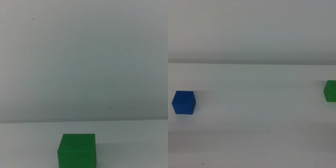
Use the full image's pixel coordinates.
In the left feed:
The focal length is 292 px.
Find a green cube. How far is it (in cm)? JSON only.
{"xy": [78, 157], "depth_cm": 41.4}
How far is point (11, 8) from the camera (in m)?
0.585
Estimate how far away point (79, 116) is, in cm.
67.4
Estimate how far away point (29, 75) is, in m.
0.639
